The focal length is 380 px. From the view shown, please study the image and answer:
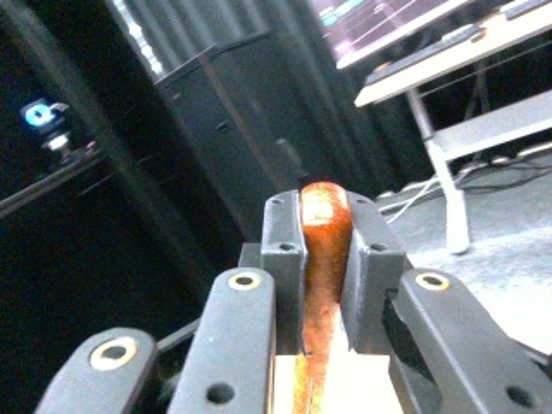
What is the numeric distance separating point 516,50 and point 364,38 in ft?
2.21

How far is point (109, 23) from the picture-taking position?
1234mm

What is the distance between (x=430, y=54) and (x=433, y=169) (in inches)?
35.68

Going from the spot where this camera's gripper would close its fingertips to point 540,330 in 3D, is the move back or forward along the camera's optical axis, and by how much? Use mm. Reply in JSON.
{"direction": "forward", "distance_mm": 293}

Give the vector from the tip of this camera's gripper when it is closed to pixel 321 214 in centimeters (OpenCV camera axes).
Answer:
(0.1, -0.5, -2.4)

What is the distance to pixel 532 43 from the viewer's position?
1.57 m

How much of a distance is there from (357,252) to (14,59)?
60.56 inches

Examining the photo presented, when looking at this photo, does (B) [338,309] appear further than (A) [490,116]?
No

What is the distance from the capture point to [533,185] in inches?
65.09

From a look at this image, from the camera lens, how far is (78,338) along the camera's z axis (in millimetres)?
1176

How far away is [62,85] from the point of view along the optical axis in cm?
125.9

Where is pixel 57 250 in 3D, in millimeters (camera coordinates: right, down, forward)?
(-691, 140, 1187)

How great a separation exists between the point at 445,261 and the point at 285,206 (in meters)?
1.60

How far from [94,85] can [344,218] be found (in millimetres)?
1498

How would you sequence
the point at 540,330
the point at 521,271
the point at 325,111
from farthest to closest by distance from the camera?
the point at 325,111
the point at 521,271
the point at 540,330

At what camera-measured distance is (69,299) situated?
3.880 ft

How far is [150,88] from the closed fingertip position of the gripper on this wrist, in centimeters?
133.6

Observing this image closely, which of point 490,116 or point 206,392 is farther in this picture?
point 490,116

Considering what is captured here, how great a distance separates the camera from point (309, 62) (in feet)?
6.57

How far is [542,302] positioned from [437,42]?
0.98 m

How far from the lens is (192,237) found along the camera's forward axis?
1563mm

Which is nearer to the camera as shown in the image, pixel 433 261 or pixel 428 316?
pixel 428 316

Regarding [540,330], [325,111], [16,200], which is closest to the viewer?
[540,330]

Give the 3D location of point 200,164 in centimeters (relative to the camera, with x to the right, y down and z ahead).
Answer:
(-27.9, -15.7, 140.3)

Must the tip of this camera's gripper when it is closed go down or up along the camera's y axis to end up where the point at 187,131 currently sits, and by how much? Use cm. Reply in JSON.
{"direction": "up", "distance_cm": 27.8}

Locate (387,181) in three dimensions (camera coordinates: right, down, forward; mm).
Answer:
(657, -147, 2208)

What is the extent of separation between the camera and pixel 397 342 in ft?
0.24
